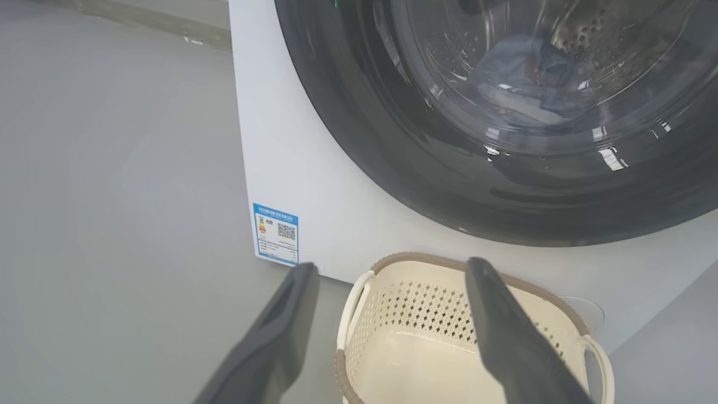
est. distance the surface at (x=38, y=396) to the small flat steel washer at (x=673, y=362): Small flat steel washer not visible.
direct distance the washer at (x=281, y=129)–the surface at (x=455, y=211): 23cm.
